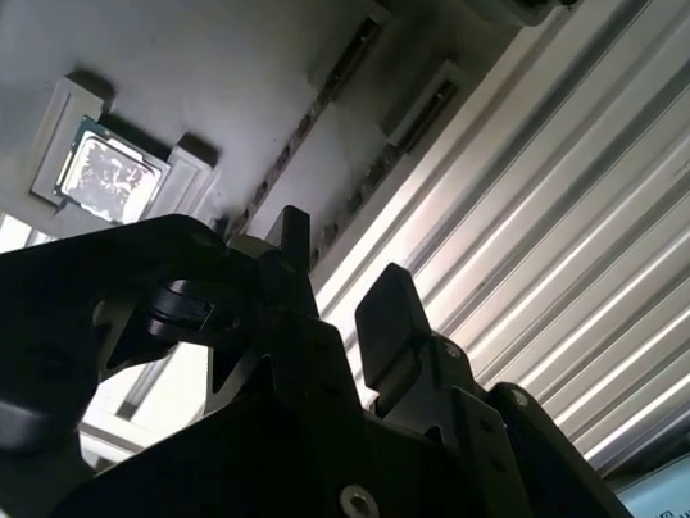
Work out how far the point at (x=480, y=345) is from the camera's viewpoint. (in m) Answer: ~0.277 meters
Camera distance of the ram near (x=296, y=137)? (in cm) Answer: ~21.1 centimeters
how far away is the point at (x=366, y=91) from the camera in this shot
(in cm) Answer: ~20.4 centimeters
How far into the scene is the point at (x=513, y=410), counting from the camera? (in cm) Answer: ~10.9 centimeters
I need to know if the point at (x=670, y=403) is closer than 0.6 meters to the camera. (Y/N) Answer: Y
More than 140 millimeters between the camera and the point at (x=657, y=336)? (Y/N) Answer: Y
